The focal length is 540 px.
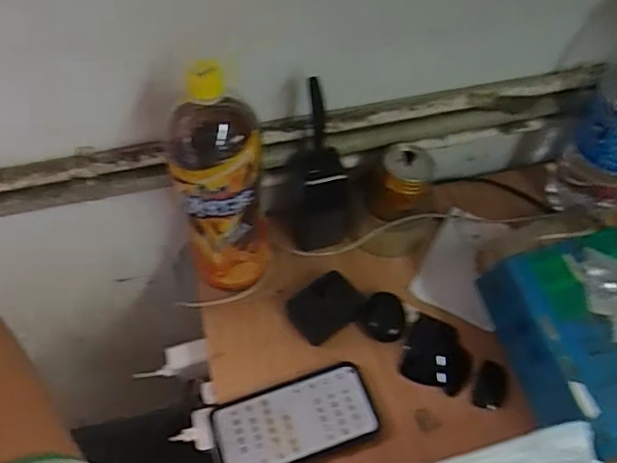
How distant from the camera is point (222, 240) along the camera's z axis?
1.835ft

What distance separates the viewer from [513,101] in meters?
0.644

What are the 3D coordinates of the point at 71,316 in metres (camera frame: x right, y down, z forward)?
(-0.349, 0.126, 0.800)

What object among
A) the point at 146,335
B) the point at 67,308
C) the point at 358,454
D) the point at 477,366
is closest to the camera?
the point at 358,454

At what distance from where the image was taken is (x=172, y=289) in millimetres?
825

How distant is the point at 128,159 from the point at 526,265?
16.31 inches

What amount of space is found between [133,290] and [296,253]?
297 millimetres

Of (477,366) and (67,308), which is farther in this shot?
(67,308)

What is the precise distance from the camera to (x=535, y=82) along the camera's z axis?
25.20 inches

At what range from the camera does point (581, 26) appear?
2.027ft

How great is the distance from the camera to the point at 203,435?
2.042ft

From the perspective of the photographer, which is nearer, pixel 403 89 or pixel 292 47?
pixel 292 47

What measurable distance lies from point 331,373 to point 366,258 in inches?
6.41

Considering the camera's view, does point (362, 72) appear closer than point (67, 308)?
Yes

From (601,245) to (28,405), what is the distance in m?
0.513

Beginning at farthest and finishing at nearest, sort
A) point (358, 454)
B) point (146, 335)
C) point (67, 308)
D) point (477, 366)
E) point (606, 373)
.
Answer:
point (146, 335), point (67, 308), point (477, 366), point (358, 454), point (606, 373)

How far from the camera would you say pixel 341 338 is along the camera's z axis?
23.83 inches

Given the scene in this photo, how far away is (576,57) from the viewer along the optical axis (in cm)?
65.3

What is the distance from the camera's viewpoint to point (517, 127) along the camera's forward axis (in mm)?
688

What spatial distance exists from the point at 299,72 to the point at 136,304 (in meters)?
0.476

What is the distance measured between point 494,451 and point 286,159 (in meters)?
0.364

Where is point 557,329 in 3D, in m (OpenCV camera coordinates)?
(0.227, 0.090, 0.495)

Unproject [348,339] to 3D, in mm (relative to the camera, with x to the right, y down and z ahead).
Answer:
(45, 120, 604)
